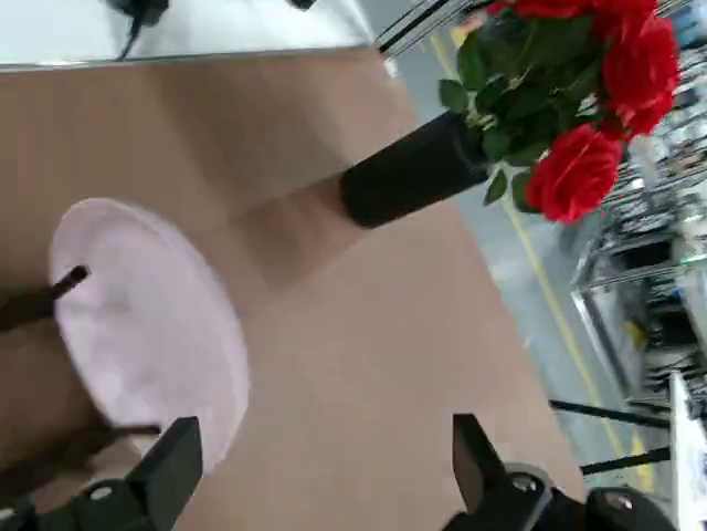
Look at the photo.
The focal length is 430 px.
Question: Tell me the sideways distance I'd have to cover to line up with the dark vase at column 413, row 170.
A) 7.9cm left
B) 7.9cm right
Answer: B) 7.9cm right

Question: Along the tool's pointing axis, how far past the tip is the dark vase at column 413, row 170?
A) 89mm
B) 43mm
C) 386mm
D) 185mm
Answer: C) 386mm

